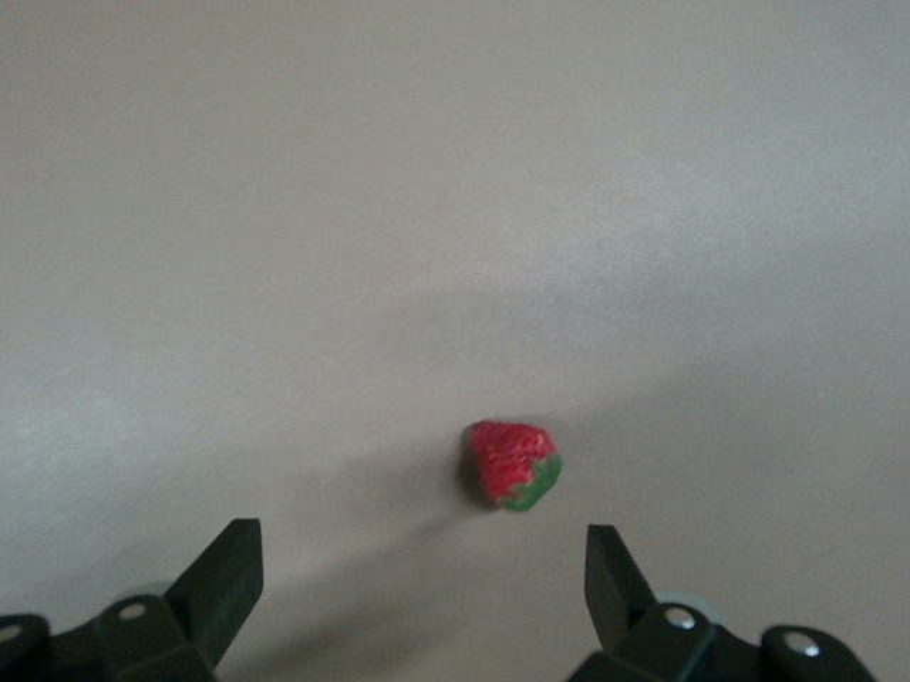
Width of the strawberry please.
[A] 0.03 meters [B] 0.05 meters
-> A
